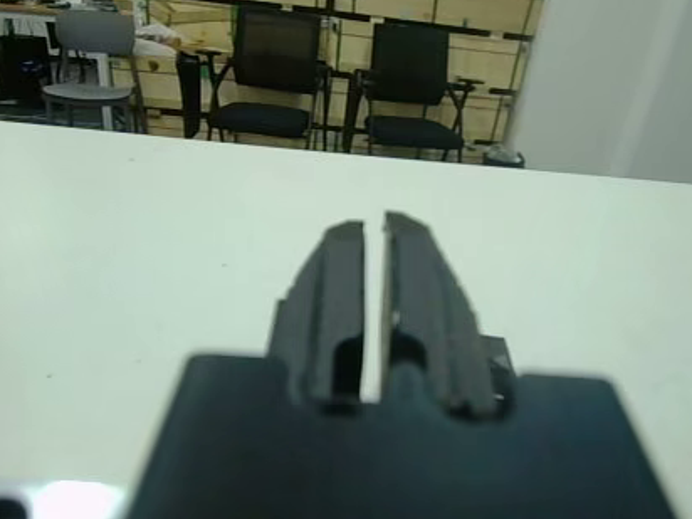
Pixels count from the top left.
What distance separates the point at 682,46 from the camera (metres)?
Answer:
2.520 m
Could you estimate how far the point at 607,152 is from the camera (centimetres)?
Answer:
280.6 cm
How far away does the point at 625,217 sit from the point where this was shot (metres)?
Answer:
0.524 m
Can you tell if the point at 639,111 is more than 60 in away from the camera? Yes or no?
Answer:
yes
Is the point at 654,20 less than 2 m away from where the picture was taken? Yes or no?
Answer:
no
